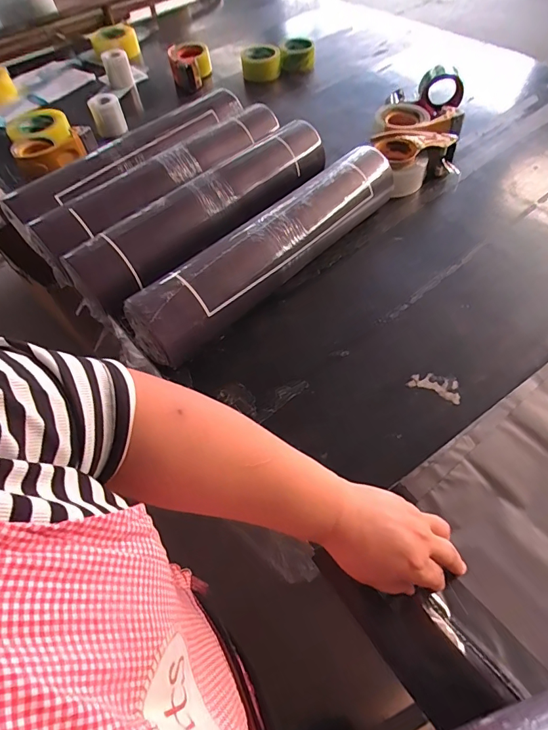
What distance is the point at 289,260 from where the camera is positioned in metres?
0.633

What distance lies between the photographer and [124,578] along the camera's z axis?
229 mm

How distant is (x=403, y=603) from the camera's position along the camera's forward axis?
1.339 ft

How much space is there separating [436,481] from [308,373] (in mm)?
213

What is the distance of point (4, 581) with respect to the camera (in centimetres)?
17.9

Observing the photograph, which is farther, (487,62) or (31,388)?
(487,62)

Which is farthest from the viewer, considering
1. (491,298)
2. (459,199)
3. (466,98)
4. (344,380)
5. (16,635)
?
(466,98)

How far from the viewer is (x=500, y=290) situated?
642 mm

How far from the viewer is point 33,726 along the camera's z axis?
0.521 ft

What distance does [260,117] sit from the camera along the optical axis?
830 mm

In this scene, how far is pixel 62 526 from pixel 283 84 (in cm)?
120.9

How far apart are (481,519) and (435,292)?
13.56 inches

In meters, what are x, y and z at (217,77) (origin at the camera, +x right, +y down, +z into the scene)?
(-0.152, -0.773, 1.159)

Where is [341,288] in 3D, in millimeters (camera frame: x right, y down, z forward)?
(103, -117, 650)

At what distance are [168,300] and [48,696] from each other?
43.6 centimetres

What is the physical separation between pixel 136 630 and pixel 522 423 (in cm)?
46.0

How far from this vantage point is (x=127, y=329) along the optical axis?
0.661m

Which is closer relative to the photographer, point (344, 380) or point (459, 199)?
point (344, 380)

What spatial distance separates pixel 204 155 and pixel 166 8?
1210 mm

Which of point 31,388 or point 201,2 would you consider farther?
point 201,2

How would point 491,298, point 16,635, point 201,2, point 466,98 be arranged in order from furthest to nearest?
point 201,2 > point 466,98 > point 491,298 > point 16,635

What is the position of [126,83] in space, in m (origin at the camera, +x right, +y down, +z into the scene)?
(-0.371, -0.710, 1.089)

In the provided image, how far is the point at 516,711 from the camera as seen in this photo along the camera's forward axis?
301 millimetres
